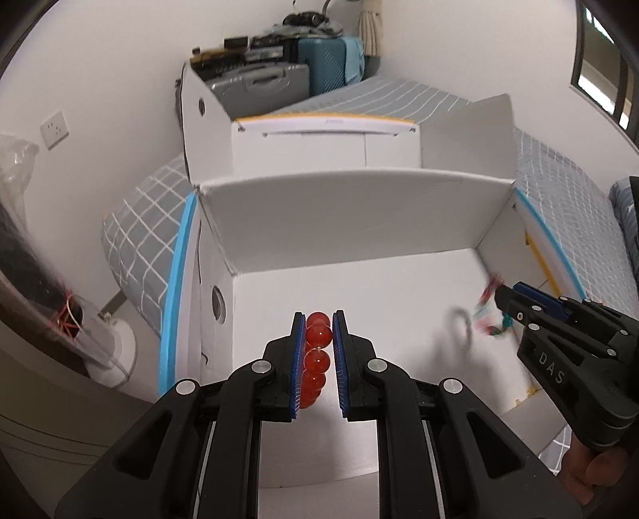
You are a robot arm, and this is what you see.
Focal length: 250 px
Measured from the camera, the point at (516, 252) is 22.1 cm away.
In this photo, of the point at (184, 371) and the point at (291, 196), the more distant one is the point at (291, 196).
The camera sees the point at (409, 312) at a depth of 24.3 cm.
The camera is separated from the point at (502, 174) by 22.6 cm.
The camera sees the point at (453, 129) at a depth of 30.6 cm.
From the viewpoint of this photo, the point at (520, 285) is 14.9 cm away.
